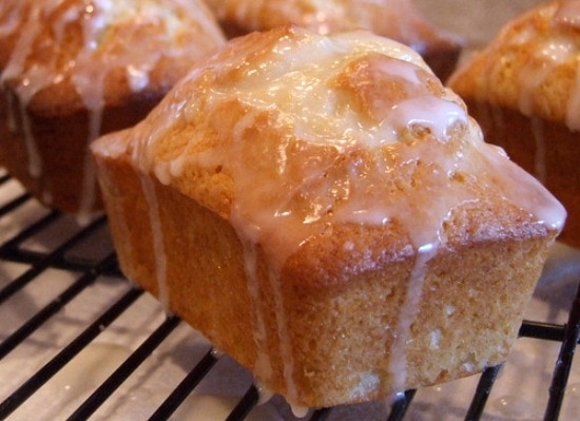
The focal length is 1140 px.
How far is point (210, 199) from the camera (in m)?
0.31
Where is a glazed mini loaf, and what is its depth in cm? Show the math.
Pixel: (329, 217)
Edges: (108, 135), (528, 293)
Size in the image = √((528 − 108)² + (293 − 135)²) = 449 px
Real size ≈ 12.0 cm
Distance = focal length × real size / size in the image = 1140 × 12.0 / 449 = 30.5 cm
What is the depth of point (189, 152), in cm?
32.1
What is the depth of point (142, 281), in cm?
36.6
